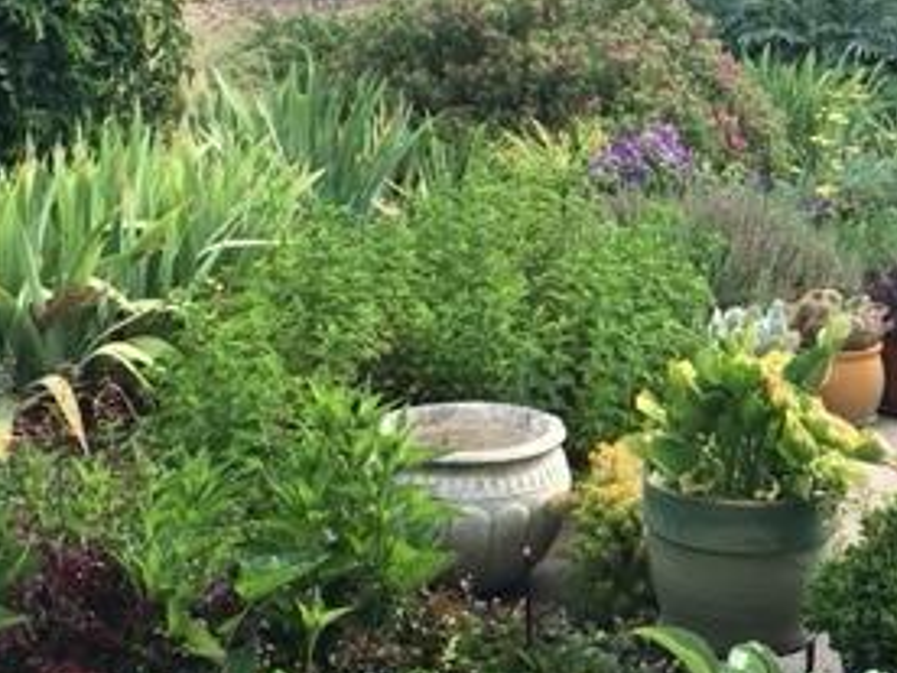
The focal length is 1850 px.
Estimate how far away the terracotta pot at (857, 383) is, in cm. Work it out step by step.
Edges: (857, 347), (858, 426)
Physical span ≈ 25.6 cm
Span in pixels = √((858 - 857)² + (426 - 347)²) = 79 px
Distance from the camera = focal length · physical span / span in pixels = 1850 · 25.6 / 79 = 599.5 cm
